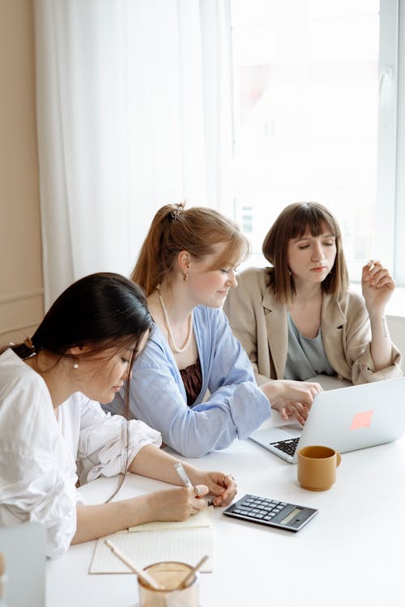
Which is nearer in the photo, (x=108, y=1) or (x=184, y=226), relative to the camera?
(x=184, y=226)

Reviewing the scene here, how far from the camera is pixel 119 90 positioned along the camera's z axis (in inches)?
119

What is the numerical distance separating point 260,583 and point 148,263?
1.08m

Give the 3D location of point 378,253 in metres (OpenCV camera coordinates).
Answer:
(0.74, -0.21, 3.11)

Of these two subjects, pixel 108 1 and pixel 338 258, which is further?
pixel 108 1

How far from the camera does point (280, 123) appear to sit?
3219 millimetres

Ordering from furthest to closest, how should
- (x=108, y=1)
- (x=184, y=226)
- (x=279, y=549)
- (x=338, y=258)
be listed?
1. (x=108, y=1)
2. (x=338, y=258)
3. (x=184, y=226)
4. (x=279, y=549)

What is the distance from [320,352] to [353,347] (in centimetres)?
11

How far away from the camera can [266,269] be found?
2.42m

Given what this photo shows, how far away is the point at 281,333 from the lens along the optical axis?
2330mm

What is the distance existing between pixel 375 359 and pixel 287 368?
30cm

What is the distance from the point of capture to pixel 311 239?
89.3 inches

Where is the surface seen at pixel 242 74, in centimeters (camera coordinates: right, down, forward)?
(18, -102, 327)

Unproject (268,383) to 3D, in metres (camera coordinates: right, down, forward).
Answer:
(0.17, 0.20, 1.88)

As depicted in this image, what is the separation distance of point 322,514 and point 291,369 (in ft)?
3.49

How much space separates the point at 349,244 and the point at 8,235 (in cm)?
147

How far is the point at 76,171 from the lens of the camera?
313 centimetres

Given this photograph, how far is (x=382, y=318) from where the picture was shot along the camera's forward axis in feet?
7.41

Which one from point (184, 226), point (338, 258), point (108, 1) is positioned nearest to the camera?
point (184, 226)

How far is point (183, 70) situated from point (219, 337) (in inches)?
53.7

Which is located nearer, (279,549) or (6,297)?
(279,549)

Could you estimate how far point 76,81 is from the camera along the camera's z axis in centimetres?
307

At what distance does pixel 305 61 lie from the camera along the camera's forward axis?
3100 millimetres
